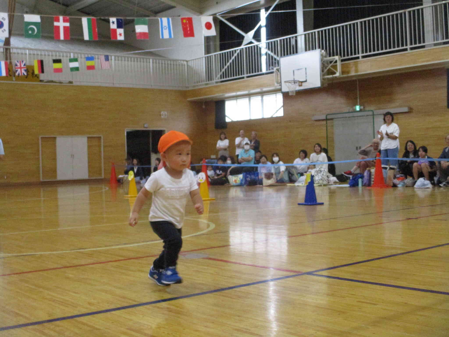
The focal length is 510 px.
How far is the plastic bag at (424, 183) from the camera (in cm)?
1143.0
